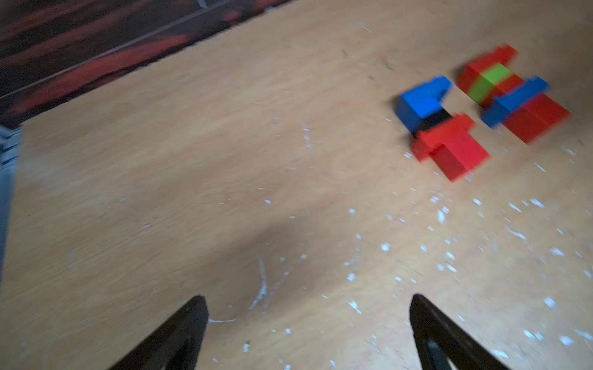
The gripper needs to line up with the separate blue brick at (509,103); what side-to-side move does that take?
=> 9.7 in right
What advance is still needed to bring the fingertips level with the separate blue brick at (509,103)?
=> around 7.8 in
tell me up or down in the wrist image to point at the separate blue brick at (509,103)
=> up
